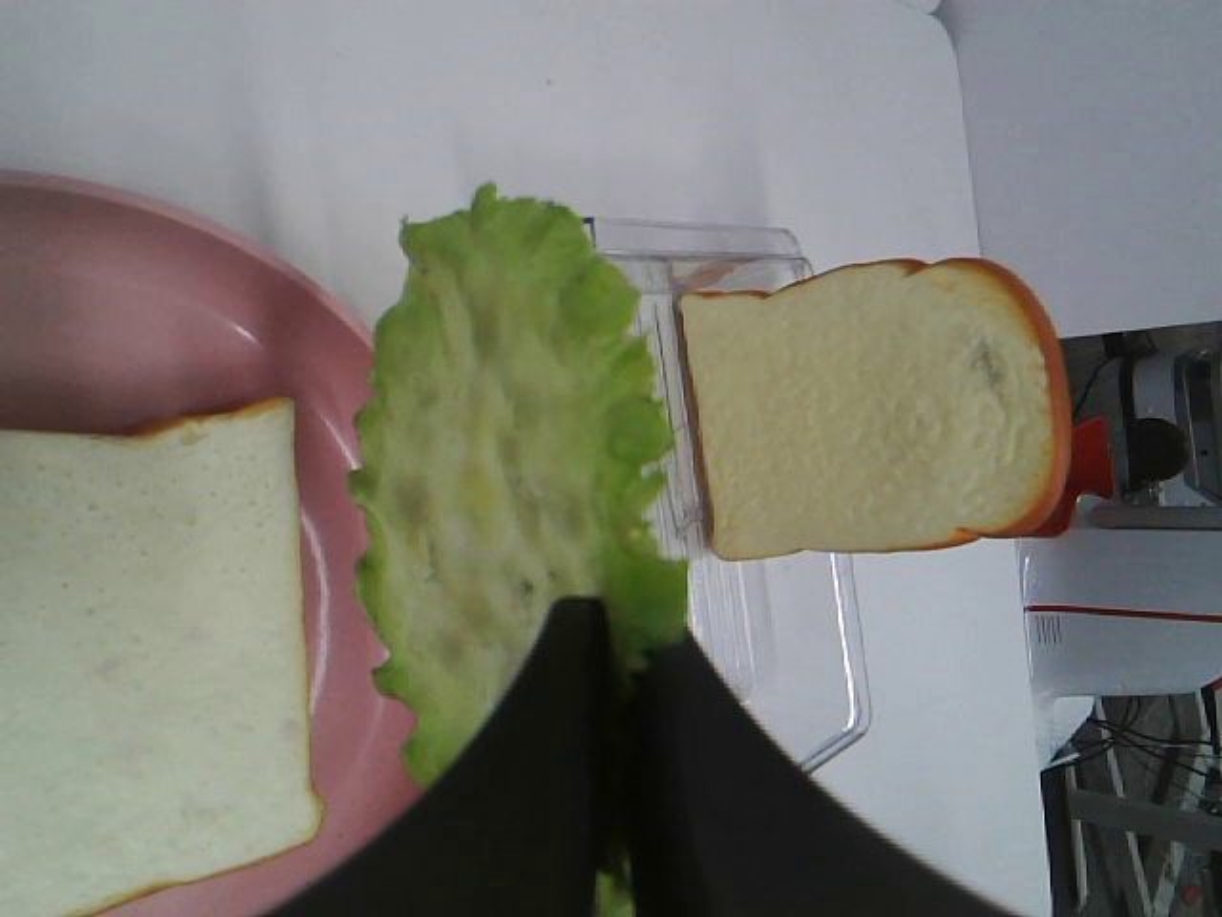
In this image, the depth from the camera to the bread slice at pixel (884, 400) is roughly 32.6 centimetres.
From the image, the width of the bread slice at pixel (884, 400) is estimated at 13.2 centimetres.
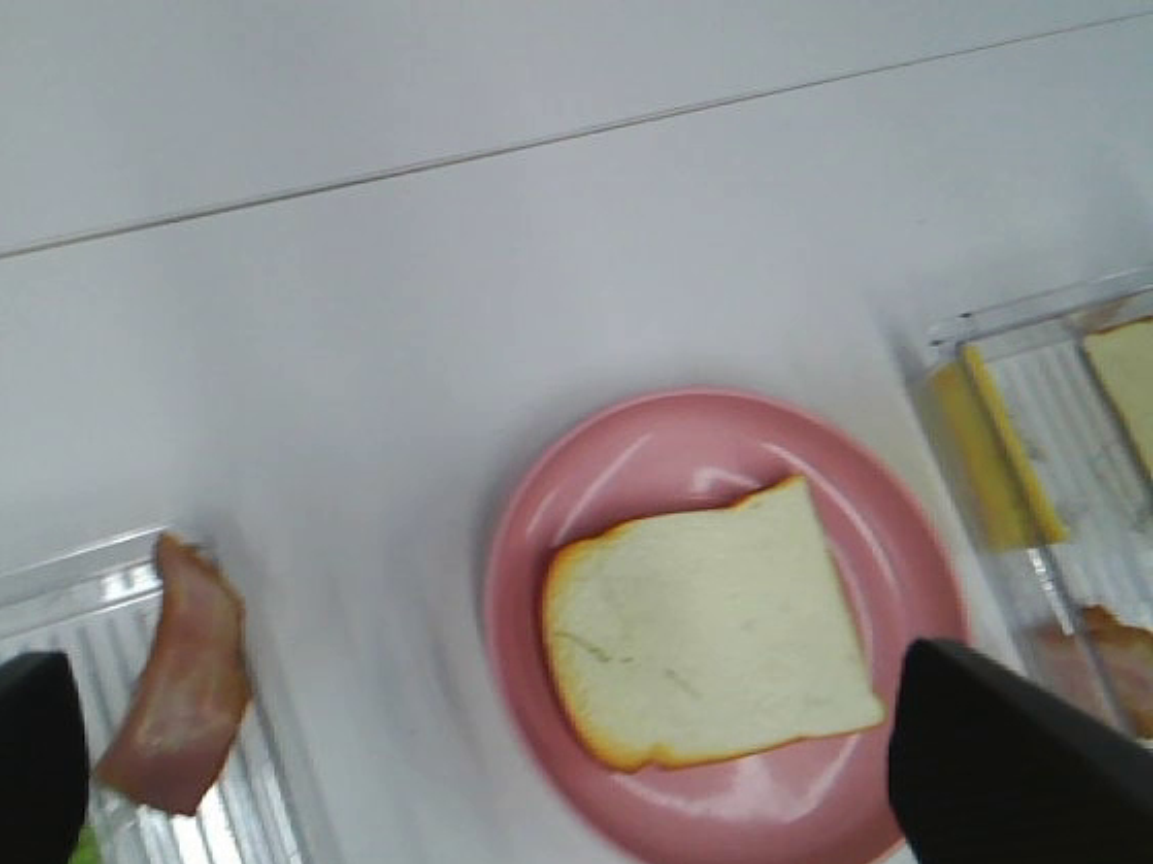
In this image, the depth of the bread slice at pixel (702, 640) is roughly 42.0 centimetres.
